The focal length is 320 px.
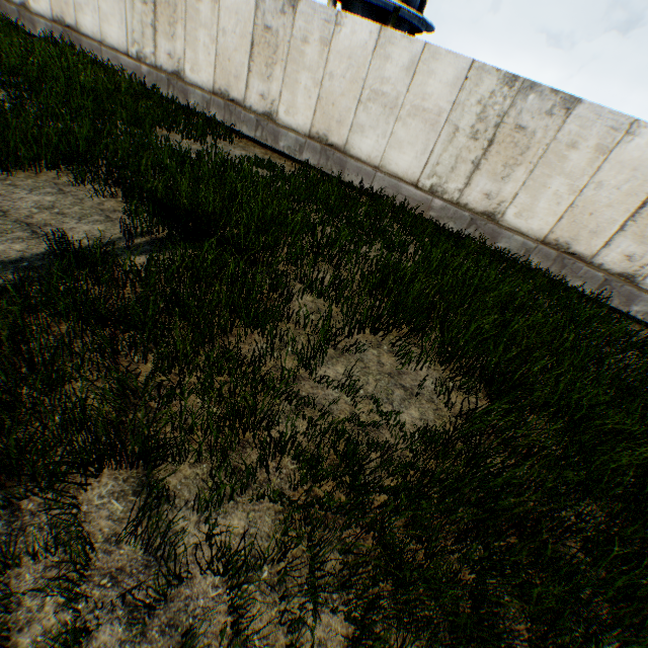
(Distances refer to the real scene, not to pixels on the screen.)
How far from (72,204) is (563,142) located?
33.0ft

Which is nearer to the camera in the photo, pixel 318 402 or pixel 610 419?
pixel 318 402

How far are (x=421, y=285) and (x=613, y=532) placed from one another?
151 inches

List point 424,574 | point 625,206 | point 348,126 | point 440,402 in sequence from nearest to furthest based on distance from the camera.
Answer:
point 424,574 → point 440,402 → point 625,206 → point 348,126

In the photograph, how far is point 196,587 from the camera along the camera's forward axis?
2.07 m

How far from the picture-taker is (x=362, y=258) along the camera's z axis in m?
6.28

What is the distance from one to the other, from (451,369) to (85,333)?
14.4ft

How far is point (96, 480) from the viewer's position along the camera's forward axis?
2342 millimetres

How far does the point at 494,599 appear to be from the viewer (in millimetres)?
2307

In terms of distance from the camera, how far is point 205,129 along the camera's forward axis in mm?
10109

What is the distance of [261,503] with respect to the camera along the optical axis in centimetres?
256

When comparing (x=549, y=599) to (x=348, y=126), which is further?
(x=348, y=126)

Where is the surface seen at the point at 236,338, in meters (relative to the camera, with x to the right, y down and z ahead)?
(-1.03, 0.17, 3.83)

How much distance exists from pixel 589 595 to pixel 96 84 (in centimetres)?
1373

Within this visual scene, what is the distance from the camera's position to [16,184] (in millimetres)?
4855

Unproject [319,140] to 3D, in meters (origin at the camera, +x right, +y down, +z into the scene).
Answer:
(-0.14, -5.59, 9.85)

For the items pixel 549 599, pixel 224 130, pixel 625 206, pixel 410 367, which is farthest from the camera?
pixel 224 130

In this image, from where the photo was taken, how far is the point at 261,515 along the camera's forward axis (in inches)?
98.1

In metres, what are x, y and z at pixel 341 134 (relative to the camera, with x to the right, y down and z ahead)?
(0.52, -5.57, 9.51)

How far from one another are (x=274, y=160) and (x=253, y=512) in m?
10.1

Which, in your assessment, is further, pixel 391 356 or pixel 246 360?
pixel 391 356

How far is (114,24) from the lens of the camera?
10.9m

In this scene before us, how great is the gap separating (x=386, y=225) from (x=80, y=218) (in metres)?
6.29
